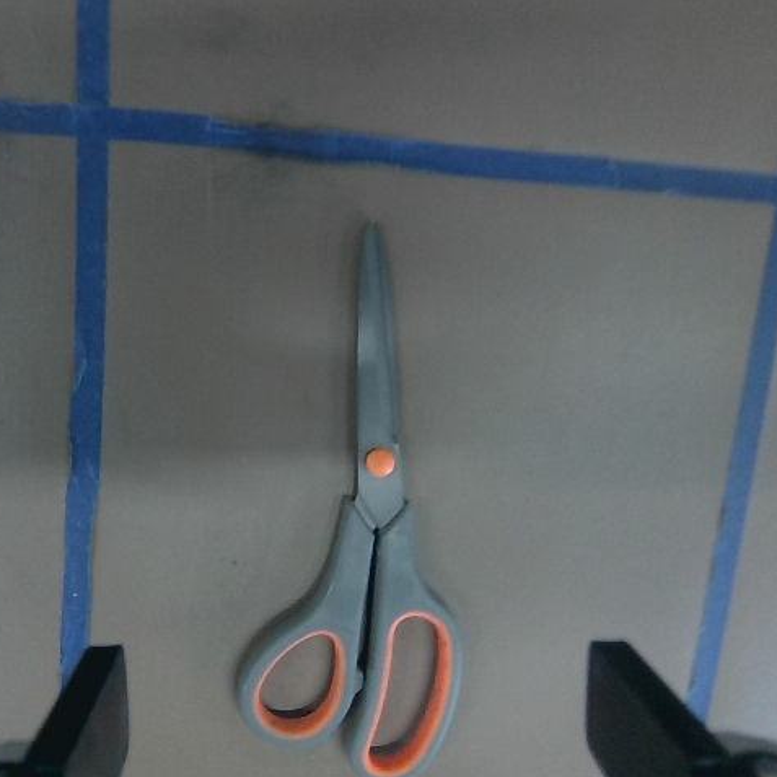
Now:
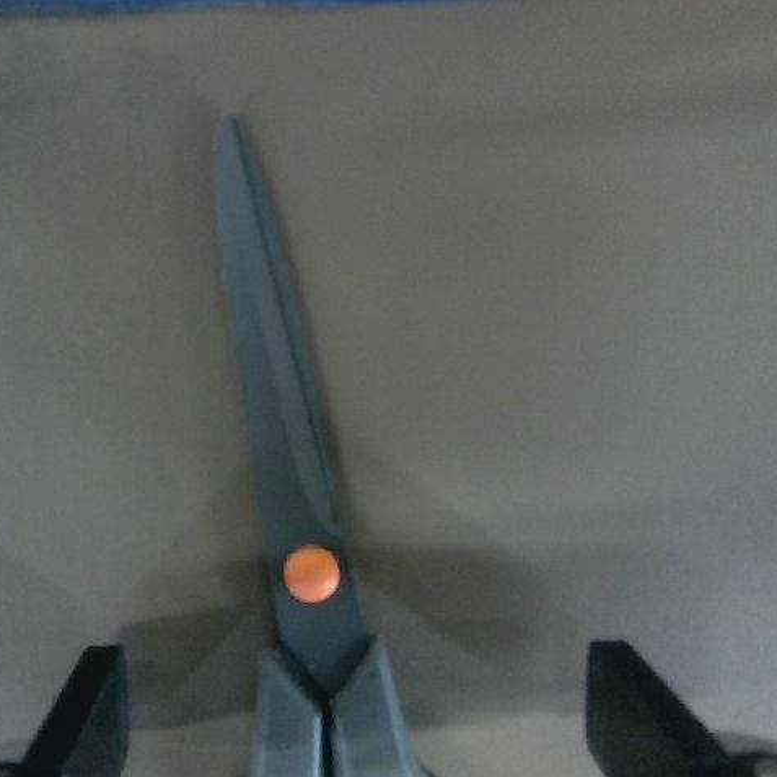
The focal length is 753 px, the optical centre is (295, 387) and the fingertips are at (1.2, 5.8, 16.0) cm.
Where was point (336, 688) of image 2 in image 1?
[384, 526]
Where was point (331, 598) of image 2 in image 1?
[389, 475]
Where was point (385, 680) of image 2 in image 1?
[413, 526]
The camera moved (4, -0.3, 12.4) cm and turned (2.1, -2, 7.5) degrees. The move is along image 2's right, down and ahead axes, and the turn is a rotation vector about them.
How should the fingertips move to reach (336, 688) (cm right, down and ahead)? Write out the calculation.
Same point in image 1: (384, 526)
Lens distortion: small
With the camera's turn undone = (384, 526) rotated by (-2.1, 2, -7.5) degrees = (431, 541)
Parallax in y = 541 - 688 = -147 px
Pixels from centre = 541 - 387 = 154 px
Depth = (focal length * move down - pixels from centre * move ahead) / parallax = (753 * (-0.3) - 154 * 12.4) / (-147) = (-225.9 - 1909.6) / (-147) = -2135.5 / (-147) = 14.5 cm
Right of the camera = (x - centre x) * depth / focal length = (336 - 295) * 14.5 / 753 = 0.8 cm
Down from the camera = (y - centre y) * depth / focal length = (688 - 387) * 14.5 / 753 = 5.8 cm
Offset = (right, down, depth) - fingertips = (0.8, 5.8, 14.5) - (1.2, 5.8, 16.0) = (-0.4, 0.0, -1.5) cm
Between the fingers? yes
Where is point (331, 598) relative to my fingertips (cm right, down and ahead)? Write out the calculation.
Same point in image 1: (389, 475)
Lens distortion: small
With the camera's turn undone = (389, 475) rotated by (-2.1, 2, -7.5) degrees = (429, 489)
Parallax in y = 489 - 598 = -109 px
Pixels from centre = 489 - 387 = 102 px
Depth = (focal length * move down - pixels from centre * move ahead) / parallax = (753 * (-0.3) - 102 * 12.4) / (-109) = (-225.9 - 1264.8) / (-109) = -1490.7 / (-109) = 13.7 cm
Right of the camera = (x - centre x) * depth / focal length = (331 - 295) * 13.7 / 753 = 0.7 cm
Down from the camera = (y - centre y) * depth / focal length = (598 - 387) * 13.7 / 753 = 3.8 cm
Offset = (right, down, depth) - fingertips = (0.7, 3.8, 13.7) - (1.2, 5.8, 16.0) = (-0.5, -2.0, -2.3) cm
Between the fingers? no
